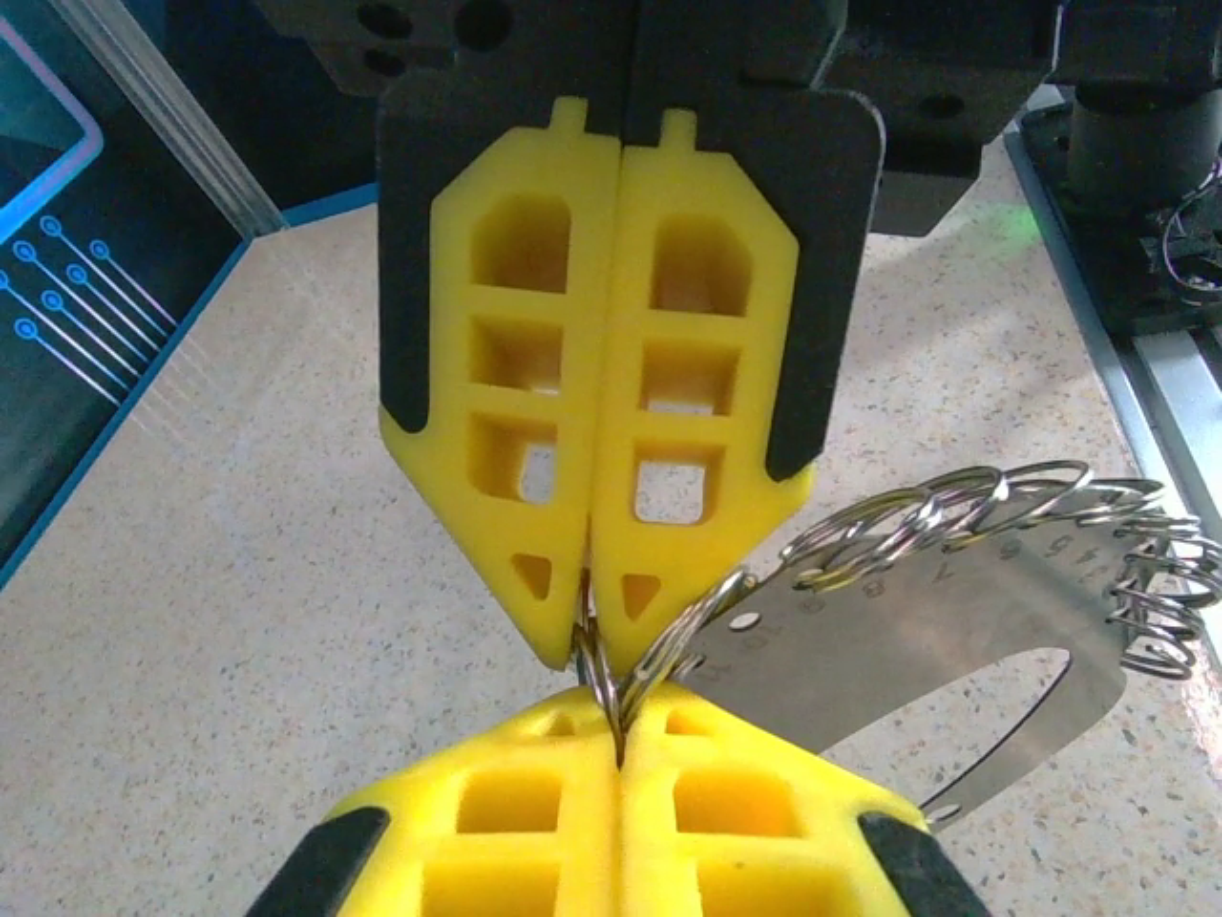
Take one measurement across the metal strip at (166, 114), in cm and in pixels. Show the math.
Real span ≈ 5.0 cm
Endpoints: (152, 126), (190, 94)
Span in the image = √((190 − 152)² + (126 − 94)²) = 50 px
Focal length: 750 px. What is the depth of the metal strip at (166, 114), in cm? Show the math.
Distance from the camera = focal length × real span / span in the image = 750 × 5.0 / 50 = 75.0 cm
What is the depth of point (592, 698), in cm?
8.6
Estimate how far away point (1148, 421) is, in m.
0.310
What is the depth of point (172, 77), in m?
0.729
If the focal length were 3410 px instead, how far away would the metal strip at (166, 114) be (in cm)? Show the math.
Distance from the camera = focal length × real span / span in the image = 3410 × 5.0 / 50 = 341.0 cm
